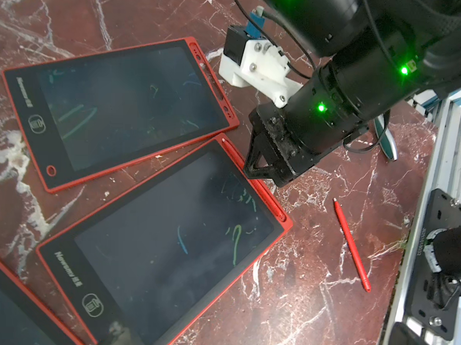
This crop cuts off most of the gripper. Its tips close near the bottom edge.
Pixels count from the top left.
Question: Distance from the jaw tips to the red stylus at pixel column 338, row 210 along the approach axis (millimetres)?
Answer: 239 millimetres

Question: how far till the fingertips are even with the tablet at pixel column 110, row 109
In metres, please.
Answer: 0.25 metres

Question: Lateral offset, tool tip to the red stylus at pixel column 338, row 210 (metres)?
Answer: Right: 0.11 metres

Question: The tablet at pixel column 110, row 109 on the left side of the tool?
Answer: Yes

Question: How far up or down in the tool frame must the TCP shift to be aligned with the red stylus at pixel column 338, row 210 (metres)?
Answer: Down: 0.10 metres

